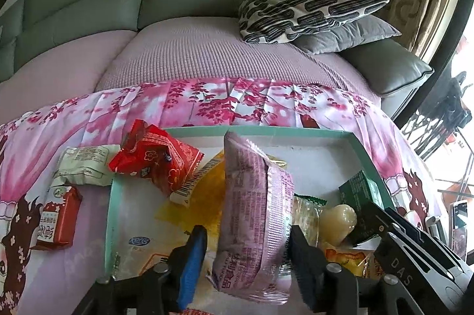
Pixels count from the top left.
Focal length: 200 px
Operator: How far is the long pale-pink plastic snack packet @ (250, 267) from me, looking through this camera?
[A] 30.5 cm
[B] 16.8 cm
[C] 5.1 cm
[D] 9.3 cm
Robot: D
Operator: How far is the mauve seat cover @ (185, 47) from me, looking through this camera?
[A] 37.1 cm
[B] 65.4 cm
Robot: A
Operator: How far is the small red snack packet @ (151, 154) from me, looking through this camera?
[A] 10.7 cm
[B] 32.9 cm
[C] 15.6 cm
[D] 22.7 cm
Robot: C
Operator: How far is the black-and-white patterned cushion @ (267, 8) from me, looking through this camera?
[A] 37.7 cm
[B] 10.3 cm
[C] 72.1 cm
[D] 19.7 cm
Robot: A
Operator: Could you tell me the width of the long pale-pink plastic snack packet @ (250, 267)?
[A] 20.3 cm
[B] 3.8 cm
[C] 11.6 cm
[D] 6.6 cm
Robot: B
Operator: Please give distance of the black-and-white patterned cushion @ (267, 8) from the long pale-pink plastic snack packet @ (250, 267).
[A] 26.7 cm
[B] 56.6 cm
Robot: B
